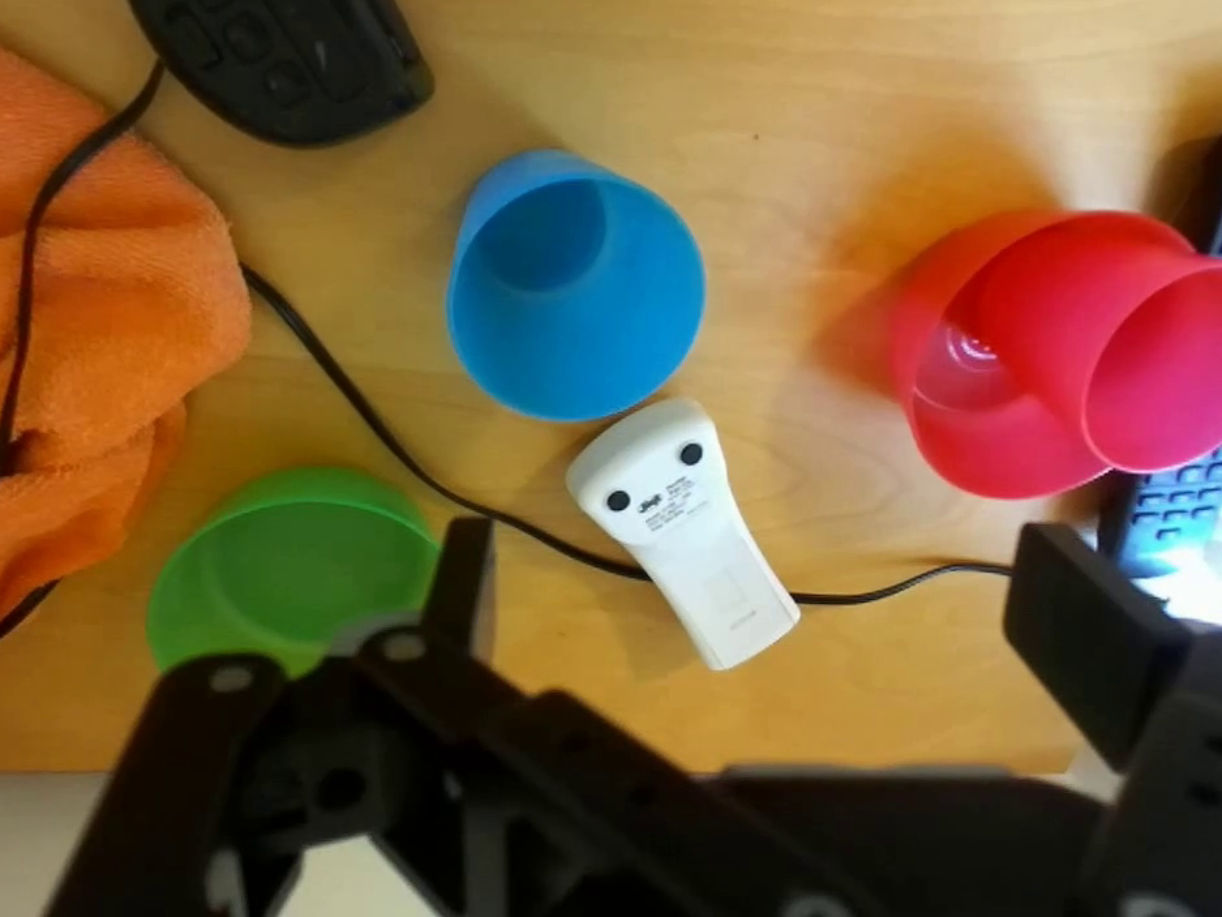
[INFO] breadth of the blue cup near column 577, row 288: 9.2 cm
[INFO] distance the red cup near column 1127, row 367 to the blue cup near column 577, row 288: 22.1 cm
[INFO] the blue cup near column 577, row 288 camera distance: 36.3 cm
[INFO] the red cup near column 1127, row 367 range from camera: 38.0 cm
